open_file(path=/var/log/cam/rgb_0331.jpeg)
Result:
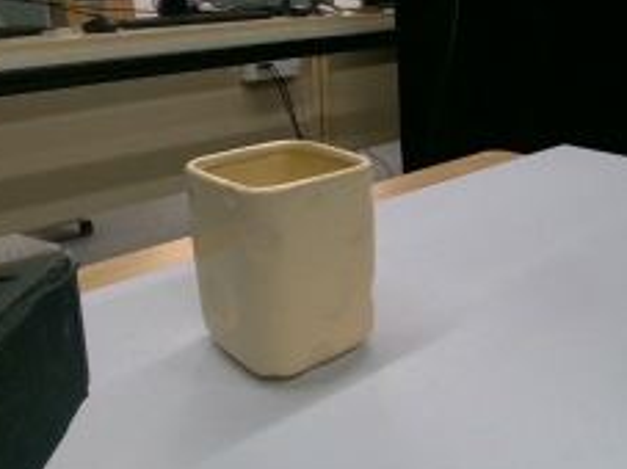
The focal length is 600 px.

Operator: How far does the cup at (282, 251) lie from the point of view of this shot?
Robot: 283 millimetres.
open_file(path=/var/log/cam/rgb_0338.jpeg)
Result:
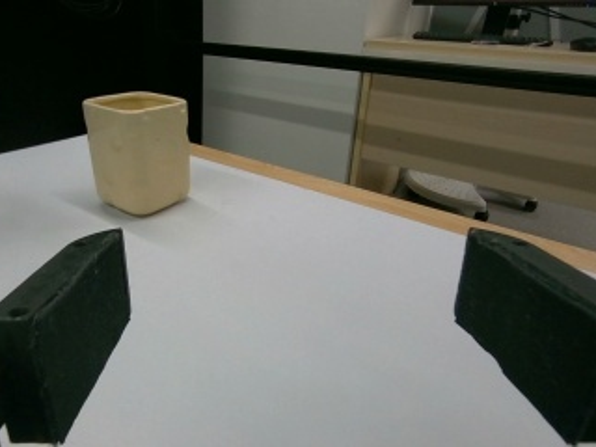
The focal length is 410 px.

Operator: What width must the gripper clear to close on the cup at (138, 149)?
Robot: 99 millimetres.
